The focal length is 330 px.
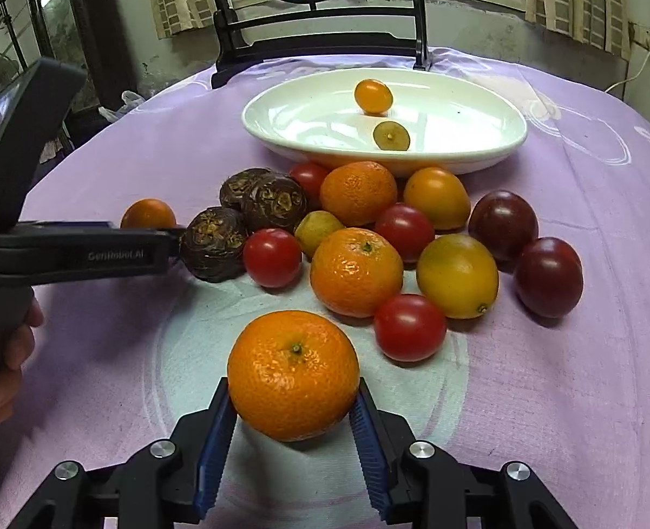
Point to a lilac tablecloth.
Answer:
[590, 367]

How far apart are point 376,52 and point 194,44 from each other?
110.2 centimetres

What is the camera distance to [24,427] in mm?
119

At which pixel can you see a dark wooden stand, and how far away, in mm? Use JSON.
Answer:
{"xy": [314, 14], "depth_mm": 433}

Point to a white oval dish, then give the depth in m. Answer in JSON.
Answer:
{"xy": [498, 134], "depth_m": 0.259}

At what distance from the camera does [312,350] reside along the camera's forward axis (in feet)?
0.325

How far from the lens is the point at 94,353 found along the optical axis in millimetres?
155

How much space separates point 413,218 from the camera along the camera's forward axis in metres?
0.166

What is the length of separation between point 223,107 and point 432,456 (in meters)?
0.444

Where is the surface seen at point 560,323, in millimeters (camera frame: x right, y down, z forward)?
(125, 26, 142)

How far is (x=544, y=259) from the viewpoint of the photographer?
5.22 inches

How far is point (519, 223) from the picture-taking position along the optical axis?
15.3 cm

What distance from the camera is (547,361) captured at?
129 mm

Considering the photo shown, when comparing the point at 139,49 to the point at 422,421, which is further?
the point at 139,49

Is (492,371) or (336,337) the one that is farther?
(492,371)

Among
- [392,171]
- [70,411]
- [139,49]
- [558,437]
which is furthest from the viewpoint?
[139,49]

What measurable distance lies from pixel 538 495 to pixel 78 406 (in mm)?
201

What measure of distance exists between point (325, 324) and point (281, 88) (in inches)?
12.40

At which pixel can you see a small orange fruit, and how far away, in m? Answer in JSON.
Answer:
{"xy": [373, 97], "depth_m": 0.299}

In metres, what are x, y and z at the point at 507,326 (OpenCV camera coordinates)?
(0.090, 0.027, 0.145)

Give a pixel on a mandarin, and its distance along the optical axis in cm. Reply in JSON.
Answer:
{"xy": [293, 375], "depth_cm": 9.4}

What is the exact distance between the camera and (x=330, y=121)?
308mm
